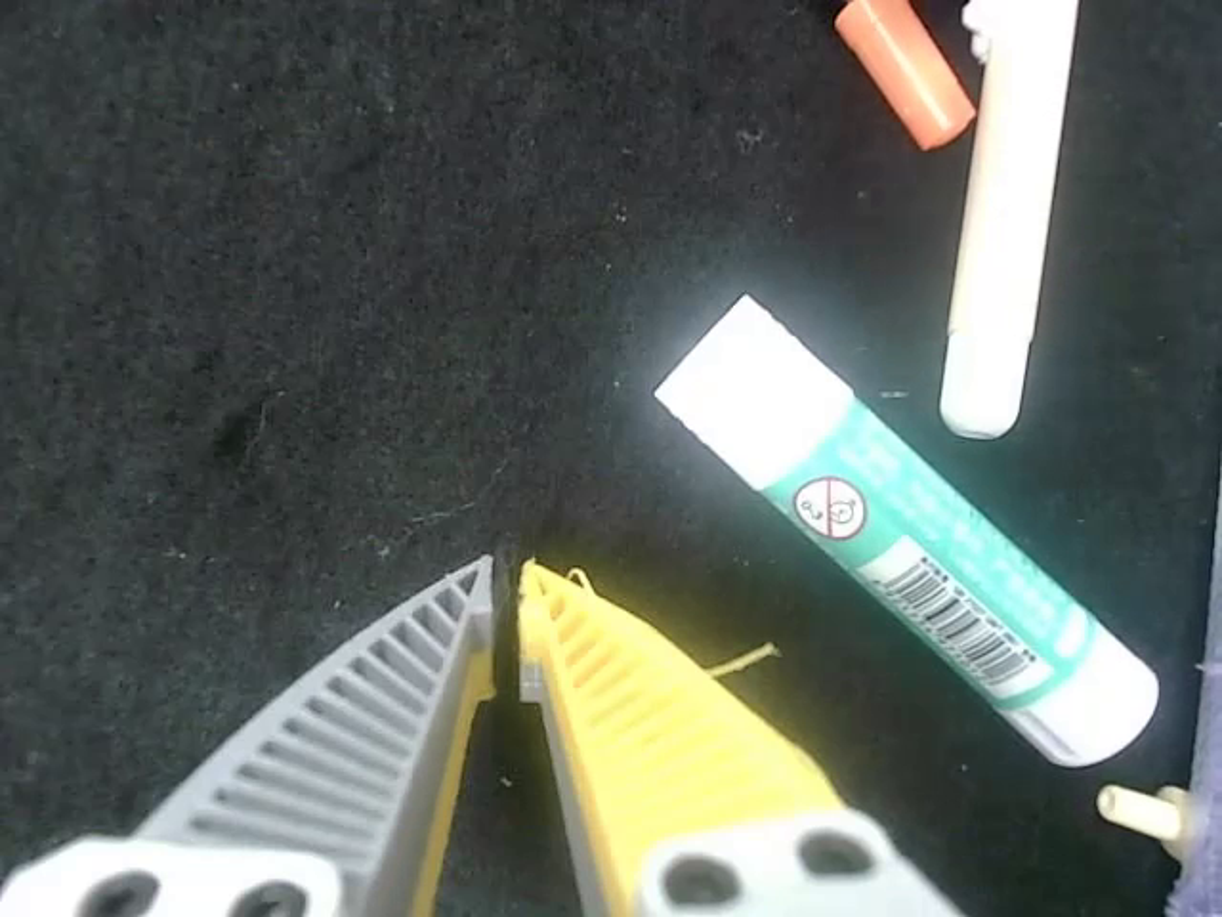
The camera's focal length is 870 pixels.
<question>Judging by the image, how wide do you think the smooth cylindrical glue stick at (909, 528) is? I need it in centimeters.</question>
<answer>To grasp the smooth cylindrical glue stick at (909, 528), the gripper must open about 1.8 centimeters.</answer>
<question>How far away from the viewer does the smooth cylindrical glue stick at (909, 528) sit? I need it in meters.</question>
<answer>The smooth cylindrical glue stick at (909, 528) appears at a camera distance of 0.116 meters.</answer>
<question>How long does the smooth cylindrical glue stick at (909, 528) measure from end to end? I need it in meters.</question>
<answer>The longest side of the smooth cylindrical glue stick at (909, 528) is approximately 0.080 meters.</answer>
